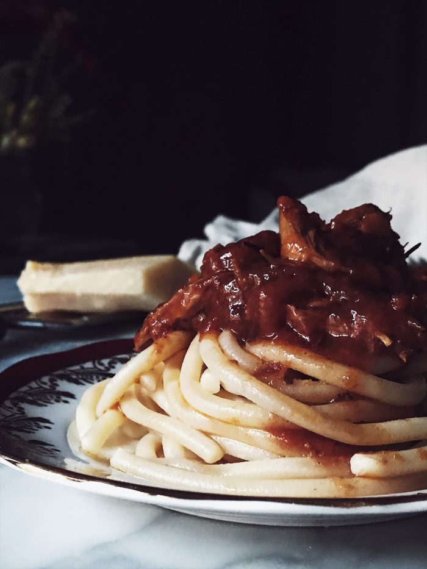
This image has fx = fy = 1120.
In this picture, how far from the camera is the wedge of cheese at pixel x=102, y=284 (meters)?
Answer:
I'd say 0.671 m.
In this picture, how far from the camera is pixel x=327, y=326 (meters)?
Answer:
I'd say 0.464 m.
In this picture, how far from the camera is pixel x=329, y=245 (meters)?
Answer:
I'd say 0.481 m.
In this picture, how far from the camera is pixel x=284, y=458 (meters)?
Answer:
I'd say 0.454 m.
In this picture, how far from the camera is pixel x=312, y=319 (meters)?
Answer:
I'd say 0.463 m.
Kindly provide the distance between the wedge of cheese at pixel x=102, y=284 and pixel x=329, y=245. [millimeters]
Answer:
~223 mm
